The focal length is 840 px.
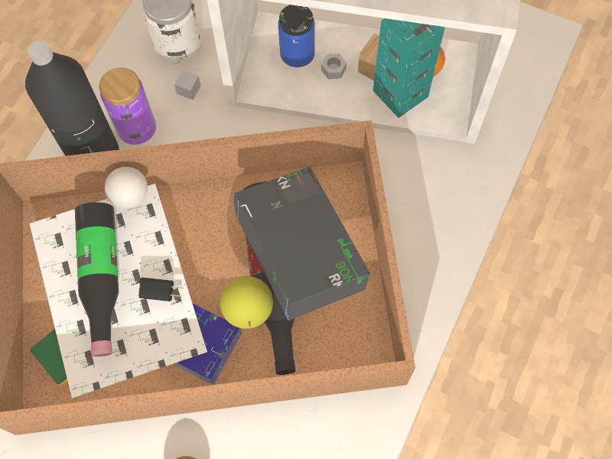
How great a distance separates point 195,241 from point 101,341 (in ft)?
0.785

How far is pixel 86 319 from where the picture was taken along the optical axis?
1297 mm

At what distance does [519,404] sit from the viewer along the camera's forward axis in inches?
75.43

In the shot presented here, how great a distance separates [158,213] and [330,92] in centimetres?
37.1

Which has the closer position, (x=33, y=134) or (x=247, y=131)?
(x=247, y=131)

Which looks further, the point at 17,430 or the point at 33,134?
the point at 33,134

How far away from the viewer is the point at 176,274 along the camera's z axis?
4.334 ft

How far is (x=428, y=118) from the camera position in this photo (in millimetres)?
1456

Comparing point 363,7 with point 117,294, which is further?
point 117,294

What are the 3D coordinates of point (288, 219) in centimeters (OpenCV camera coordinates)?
(-2.7, -1.4, 125.4)

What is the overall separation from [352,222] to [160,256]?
1.045ft

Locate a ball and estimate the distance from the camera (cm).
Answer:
[126, 187], 130.8 cm

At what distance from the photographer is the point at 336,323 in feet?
4.379

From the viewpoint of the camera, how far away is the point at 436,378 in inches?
76.39

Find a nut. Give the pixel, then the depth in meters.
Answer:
(335, 60), 1.490 meters

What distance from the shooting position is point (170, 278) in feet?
4.326

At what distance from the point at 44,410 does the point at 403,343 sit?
1.674 ft

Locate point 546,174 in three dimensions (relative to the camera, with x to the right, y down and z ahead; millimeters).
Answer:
(608, -140, 2132)

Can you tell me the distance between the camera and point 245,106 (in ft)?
4.861
